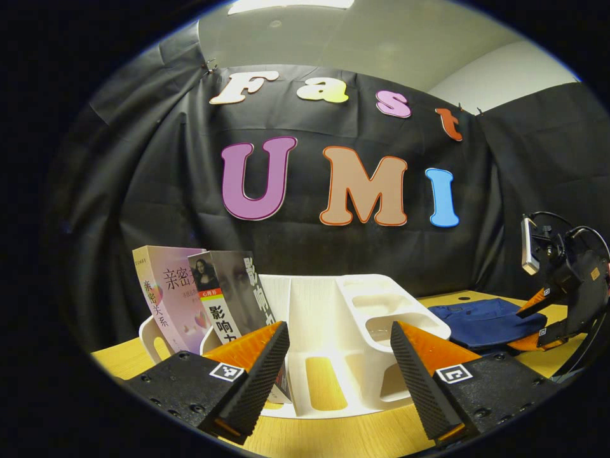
Q1. Please verify whether the lens is less than 300 mm from the portrait cover seen at (235, 299). True or false?
A1. true

Q2. Could you estimate how far the spot at pixel (200, 147) is from the camera?
A2. about 657 mm

Q3. How far is the schoolbag seen at (483, 322) from me, looking through this camera?
A3. about 294 mm

Q4. need distance the schoolbag seen at (483, 322) to the portrait cover seen at (235, 299)
A4. about 528 mm

Q5. Now determine: the spot at pixel (465, 273) or the spot at pixel (299, 343), which is farther from the camera?
A5. the spot at pixel (465, 273)

Q6. Let me know the depth of the spot at pixel (220, 275).
A6. about 168 mm

Q7. In this picture, how far from the camera is the spot at pixel (333, 191)?
A7. about 651 mm

Q8. How far from the camera would you say the spot at pixel (302, 100) is?
A8. about 660 mm

